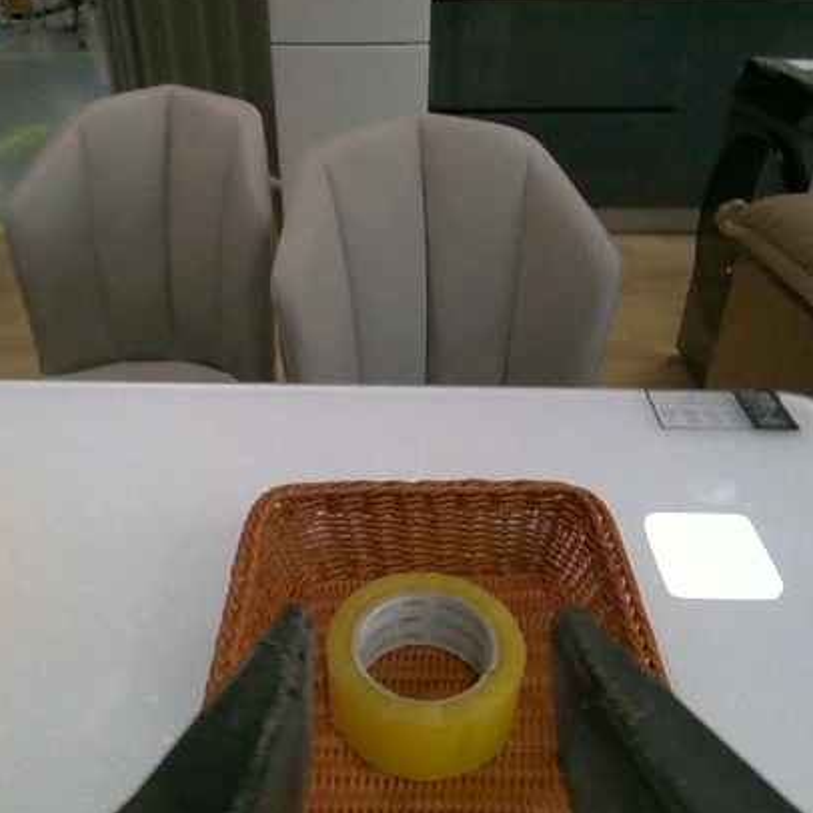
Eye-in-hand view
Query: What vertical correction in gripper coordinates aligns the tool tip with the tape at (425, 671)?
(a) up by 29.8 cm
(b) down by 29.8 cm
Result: b
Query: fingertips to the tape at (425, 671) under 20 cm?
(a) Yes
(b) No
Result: b
